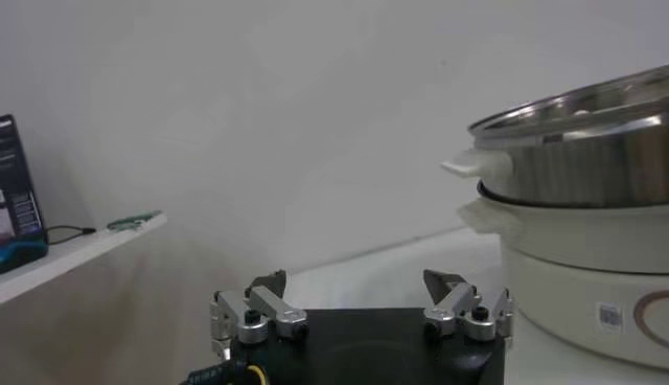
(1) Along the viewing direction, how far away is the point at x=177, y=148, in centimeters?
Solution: 69.4 centimeters
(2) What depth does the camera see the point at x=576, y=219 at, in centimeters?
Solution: 27.9 centimeters
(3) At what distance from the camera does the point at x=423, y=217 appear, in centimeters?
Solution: 70.2 centimeters
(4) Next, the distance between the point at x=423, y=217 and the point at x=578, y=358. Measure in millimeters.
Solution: 406 millimeters
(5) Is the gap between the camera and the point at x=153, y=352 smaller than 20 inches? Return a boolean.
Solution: False
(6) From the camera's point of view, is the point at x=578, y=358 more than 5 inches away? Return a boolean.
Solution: True
